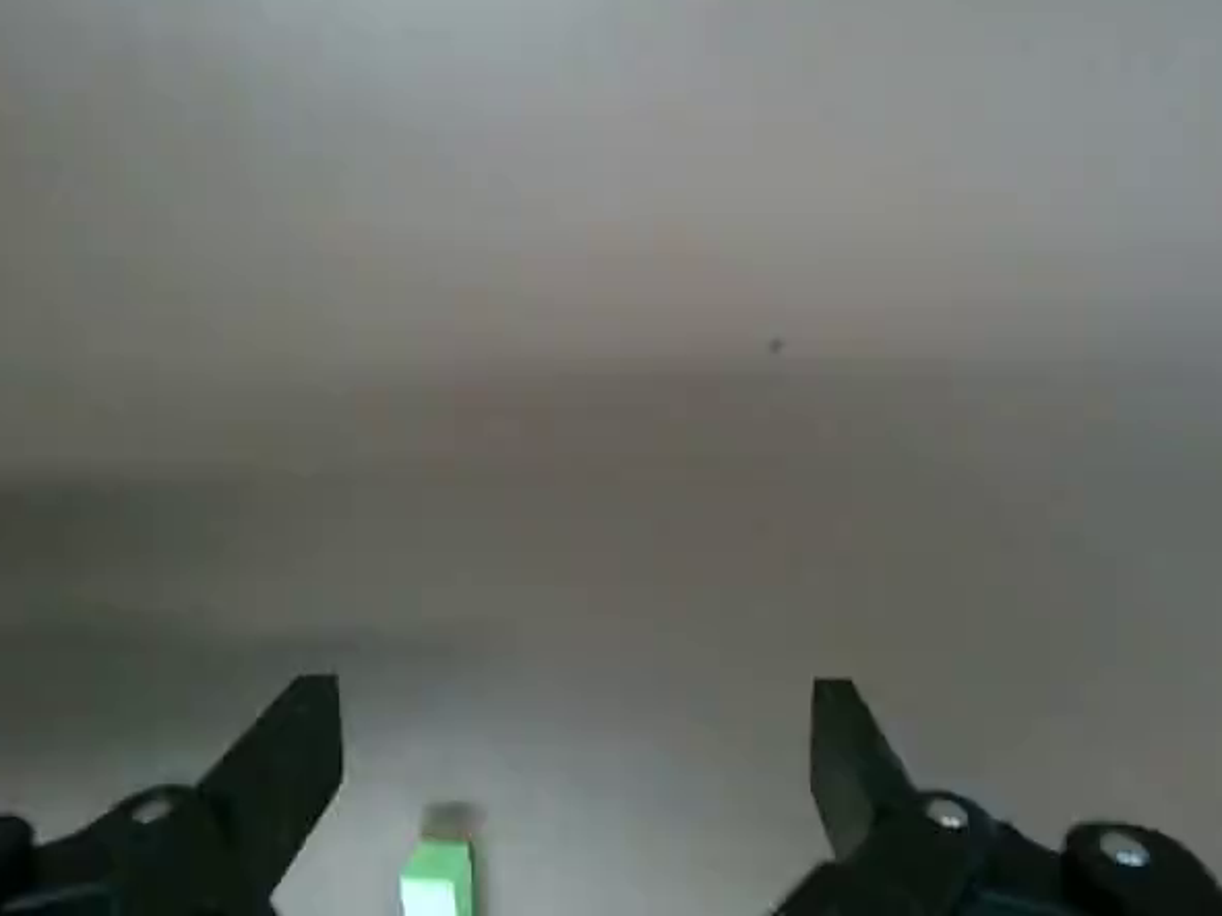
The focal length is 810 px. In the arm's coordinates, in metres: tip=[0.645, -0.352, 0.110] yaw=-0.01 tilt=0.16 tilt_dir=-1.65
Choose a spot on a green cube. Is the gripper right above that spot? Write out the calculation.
Green cube: at (437, 881)
Where the gripper would land: (608, 483)
Gap right in the image: about -0.065 m
Gap up in the image: about -0.149 m
Image right, in the arm's axes = (cos(yaw), sin(yaw)) = (cos(-0.01), sin(-0.01)) = (1.000, -0.010)
Image up, in the arm's axes = (-sin(yaw), cos(yaw)) = (0.010, 1.000)
Move = gap right * image right + gap up * image up = -0.065 * (1.000, -0.010) + (-0.149) * (0.010, 1.000) = (-0.066, -0.148) m
Target = tip + move = (0.645, -0.352) + (-0.066, -0.148) = (0.579, -0.500) m
Distance to move = sqrt((-0.066)^2 + (-0.148)^2) = 0.162 m
Lined up (within 0.02 m)? 0.162 >= 0.02, so no
